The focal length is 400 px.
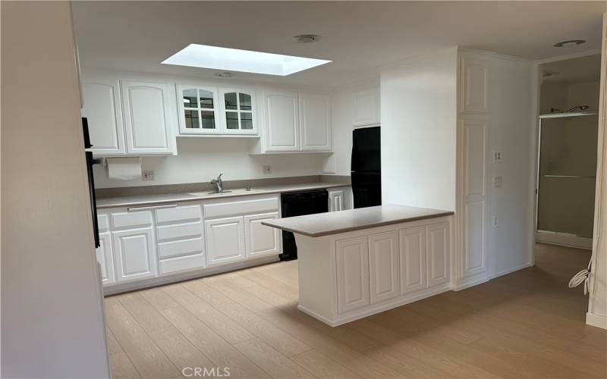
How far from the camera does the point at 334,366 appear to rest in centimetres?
243

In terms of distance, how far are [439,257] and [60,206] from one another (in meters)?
3.02

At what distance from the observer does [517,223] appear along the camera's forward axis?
4148mm

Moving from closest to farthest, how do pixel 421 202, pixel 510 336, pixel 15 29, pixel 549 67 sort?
pixel 15 29, pixel 510 336, pixel 421 202, pixel 549 67

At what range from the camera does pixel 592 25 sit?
9.45 ft

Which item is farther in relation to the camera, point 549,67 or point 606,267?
point 549,67

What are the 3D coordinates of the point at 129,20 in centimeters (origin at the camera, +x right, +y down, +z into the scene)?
(-108, -105, 246)

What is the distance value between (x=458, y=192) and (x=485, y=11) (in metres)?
1.58

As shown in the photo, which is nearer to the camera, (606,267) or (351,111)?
(606,267)

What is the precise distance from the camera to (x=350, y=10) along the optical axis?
2400 millimetres

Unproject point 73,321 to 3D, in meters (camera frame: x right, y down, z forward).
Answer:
(-0.97, 0.55, 1.67)

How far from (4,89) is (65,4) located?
0.40 metres

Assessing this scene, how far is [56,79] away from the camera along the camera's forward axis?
158cm

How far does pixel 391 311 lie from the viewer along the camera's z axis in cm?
324

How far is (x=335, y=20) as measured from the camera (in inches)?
101

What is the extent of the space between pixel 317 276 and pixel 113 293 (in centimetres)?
214

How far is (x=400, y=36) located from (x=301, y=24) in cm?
82

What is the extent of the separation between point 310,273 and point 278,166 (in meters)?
2.64

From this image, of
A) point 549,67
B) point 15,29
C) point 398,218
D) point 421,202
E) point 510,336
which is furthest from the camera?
point 549,67

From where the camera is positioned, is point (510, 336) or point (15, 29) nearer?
point (15, 29)

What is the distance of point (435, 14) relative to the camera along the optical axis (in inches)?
99.3

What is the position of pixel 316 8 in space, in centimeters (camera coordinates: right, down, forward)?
(8, -107, 235)

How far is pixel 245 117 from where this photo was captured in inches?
191
